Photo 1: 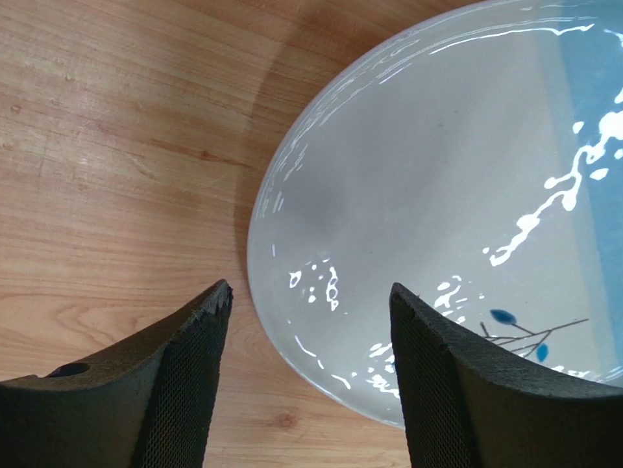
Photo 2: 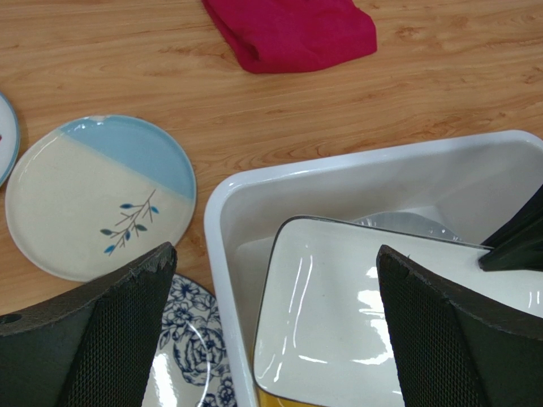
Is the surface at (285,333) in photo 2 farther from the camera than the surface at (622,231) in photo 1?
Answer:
Yes.
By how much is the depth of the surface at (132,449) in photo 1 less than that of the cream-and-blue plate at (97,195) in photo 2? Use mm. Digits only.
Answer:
365
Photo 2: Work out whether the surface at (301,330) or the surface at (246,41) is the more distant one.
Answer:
surface at (246,41)
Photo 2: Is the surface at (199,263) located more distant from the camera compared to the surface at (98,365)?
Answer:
Yes.
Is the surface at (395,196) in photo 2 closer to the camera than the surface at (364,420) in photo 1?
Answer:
No.
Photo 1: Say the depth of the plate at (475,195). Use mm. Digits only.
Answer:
192
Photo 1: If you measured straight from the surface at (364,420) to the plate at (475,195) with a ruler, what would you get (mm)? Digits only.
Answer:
155
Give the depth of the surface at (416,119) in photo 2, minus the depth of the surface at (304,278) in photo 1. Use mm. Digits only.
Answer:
362
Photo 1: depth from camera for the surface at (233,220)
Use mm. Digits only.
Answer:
181
